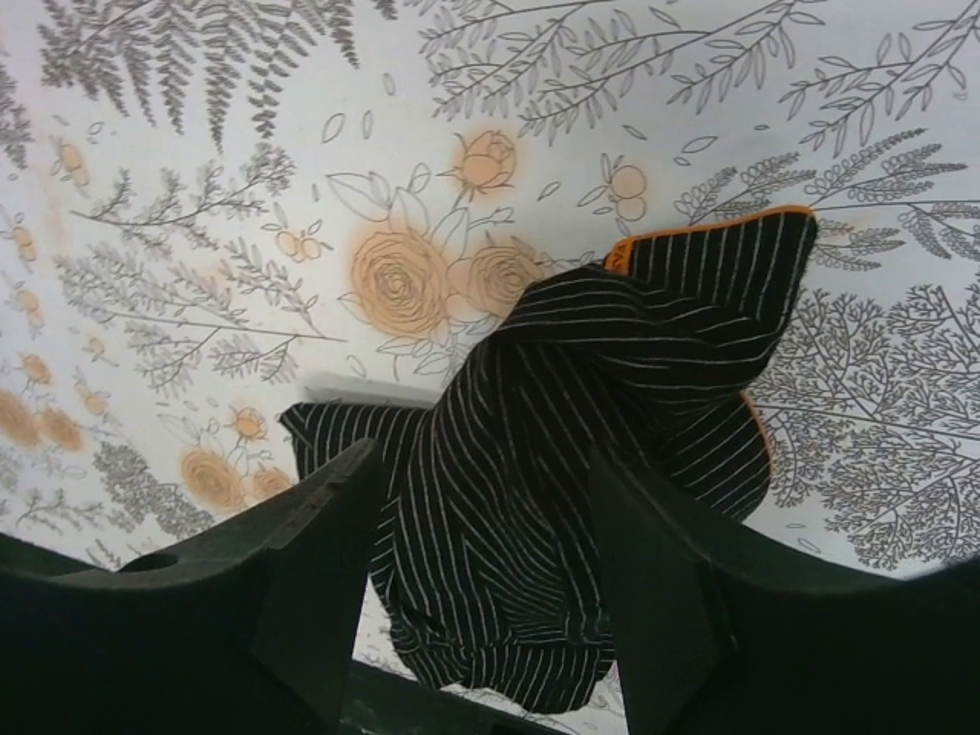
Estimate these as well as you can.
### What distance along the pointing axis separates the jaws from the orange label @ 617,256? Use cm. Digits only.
5.4

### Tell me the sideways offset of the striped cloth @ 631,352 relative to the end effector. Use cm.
right by 3.4

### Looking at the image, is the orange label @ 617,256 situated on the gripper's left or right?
right

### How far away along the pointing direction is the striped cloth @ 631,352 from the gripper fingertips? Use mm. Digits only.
11

